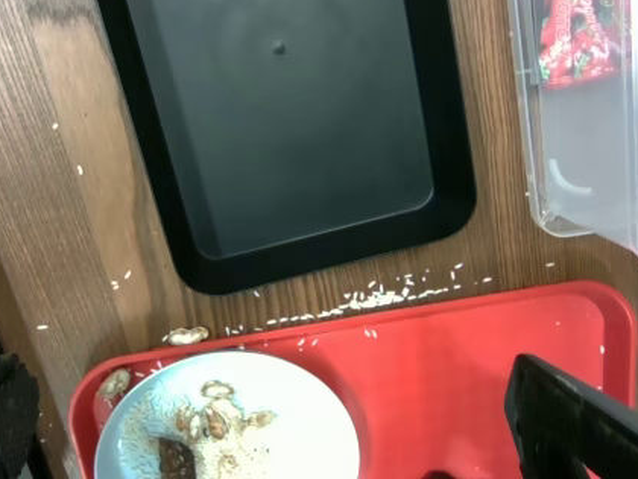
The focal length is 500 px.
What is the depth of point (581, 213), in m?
0.324
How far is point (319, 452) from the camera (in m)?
0.356
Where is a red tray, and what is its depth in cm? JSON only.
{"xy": [416, 377], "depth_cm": 36.5}
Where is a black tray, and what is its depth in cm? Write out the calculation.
Location: (278, 29)
Edges: (132, 117), (453, 37)
Apparent size = √((453 - 132)² + (117 - 37)²) = 331 px
Real size ≈ 21.0 cm
Distance = focal length × real size / apparent size = 500 × 21.0 / 331 = 31.7 cm
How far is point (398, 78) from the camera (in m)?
0.320
